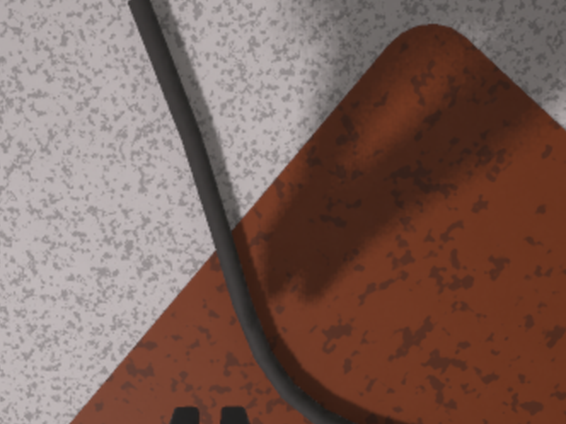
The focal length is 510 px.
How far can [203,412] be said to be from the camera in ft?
0.489

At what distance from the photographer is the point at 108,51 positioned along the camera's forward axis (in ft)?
0.421

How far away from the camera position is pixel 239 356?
147 mm

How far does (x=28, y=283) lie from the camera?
0.136 m

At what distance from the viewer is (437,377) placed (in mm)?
156

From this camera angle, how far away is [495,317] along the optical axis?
154 millimetres

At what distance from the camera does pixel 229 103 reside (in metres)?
0.135

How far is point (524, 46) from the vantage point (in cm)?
14.1
